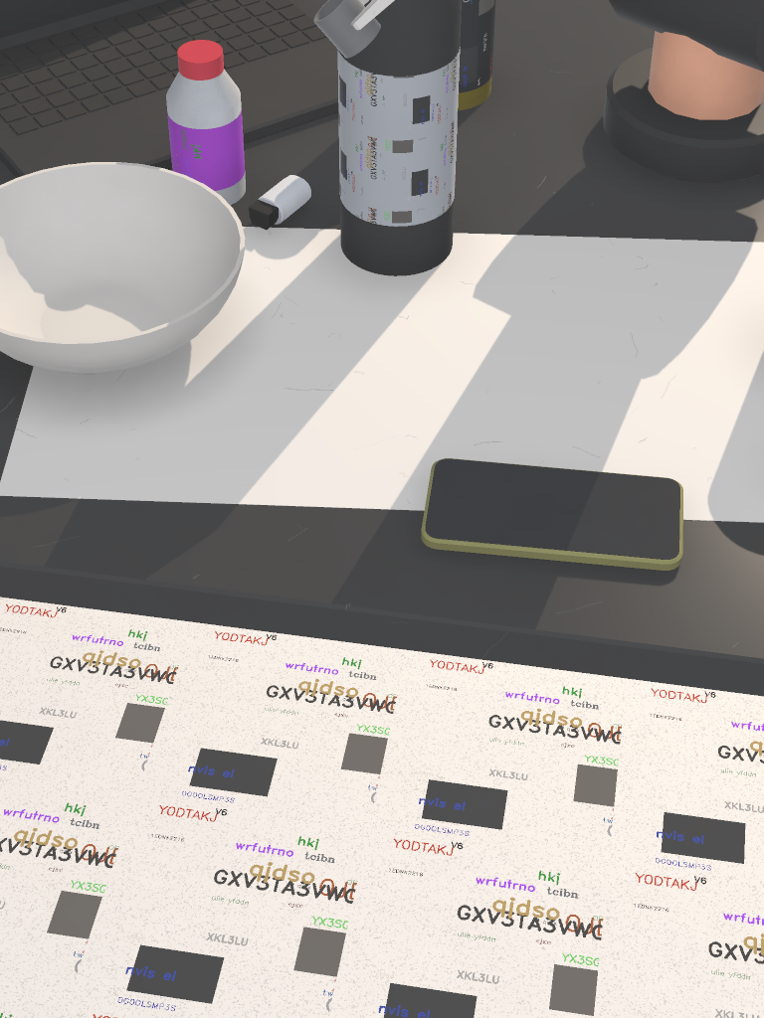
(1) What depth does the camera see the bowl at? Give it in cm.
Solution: Maybe 120.5 cm.
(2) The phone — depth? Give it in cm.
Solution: Estimated at 103.5 cm.
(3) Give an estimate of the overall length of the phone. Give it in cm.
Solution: It's about 14.6 cm long.
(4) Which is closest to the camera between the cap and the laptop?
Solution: The cap is closer to the camera.
